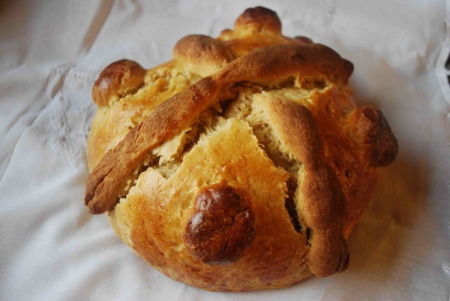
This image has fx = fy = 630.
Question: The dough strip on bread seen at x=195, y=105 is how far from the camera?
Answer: 0.409m, roughly.

